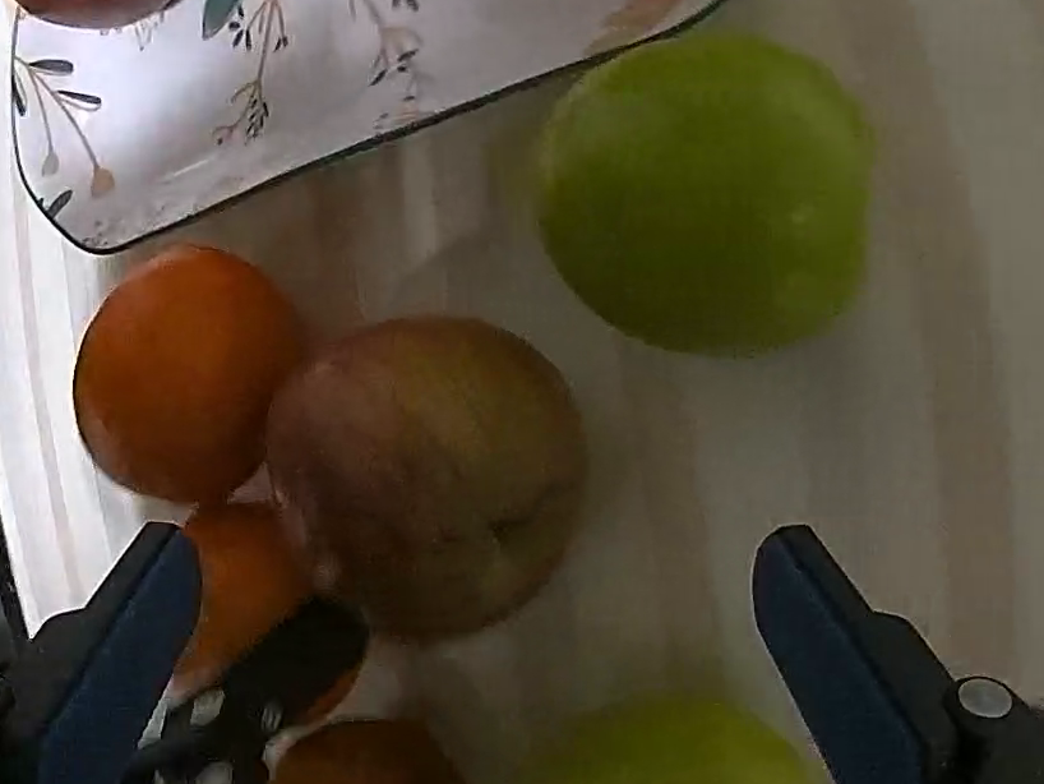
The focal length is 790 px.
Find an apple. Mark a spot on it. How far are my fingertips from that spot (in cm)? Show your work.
Where the fingertips would meet: pixel (482, 538), depth ~ 12.9 cm
Apple: pixel (426, 452), depth ~ 13.6 cm
Ahead = object depth - fingertip depth = 13.6 - 12.9 = 0.7 cm
Right of the fingertips ~ -1.0 cm
Down from the fingertips ~ -1.4 cm
Total distance = sqrt(ahead**2 + right**2 + down**2) = sqrt(0.7**2 + (-1.0)**2 + (-1.4)**2) = 1.9 cm
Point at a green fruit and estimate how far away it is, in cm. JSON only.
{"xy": [703, 175], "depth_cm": 11.3}
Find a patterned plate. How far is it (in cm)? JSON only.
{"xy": [363, 8], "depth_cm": 19.3}
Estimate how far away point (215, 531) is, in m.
0.177
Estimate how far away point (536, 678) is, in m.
0.183
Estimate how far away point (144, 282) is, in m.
0.173
